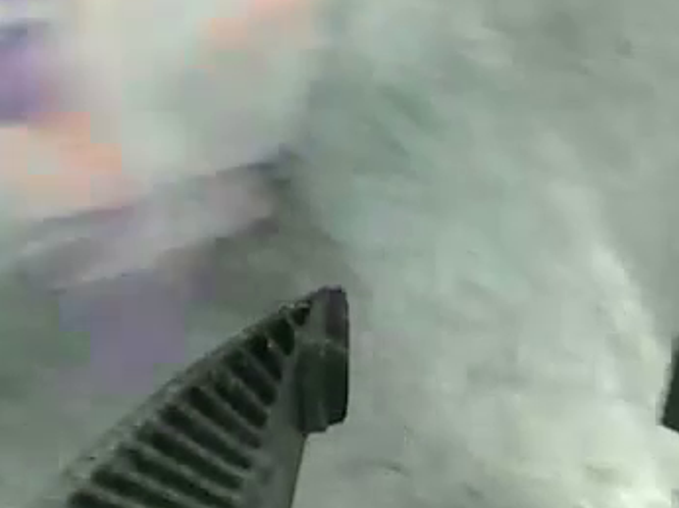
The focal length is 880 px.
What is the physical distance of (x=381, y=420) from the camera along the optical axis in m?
0.31

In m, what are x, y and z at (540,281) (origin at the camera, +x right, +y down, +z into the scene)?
(0.072, 0.010, 0.314)

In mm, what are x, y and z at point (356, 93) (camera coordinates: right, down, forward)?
(6, -58, 315)

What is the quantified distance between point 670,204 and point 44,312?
222mm

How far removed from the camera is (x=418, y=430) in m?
0.31

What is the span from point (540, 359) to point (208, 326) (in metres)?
0.12

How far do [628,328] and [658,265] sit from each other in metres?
0.03

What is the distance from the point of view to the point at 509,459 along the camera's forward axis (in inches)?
12.23

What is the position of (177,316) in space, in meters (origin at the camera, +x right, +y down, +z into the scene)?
(-0.054, 0.021, 0.310)

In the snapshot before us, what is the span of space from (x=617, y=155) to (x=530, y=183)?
0.03m

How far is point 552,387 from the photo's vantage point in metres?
0.31

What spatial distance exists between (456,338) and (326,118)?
9.0 centimetres

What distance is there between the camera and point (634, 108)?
1.043ft

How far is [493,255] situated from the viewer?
314 millimetres

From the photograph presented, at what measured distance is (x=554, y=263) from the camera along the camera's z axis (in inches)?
12.38

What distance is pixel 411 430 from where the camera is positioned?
0.31 m

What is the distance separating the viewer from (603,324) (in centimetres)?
31.4

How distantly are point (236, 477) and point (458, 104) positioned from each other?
0.24 metres
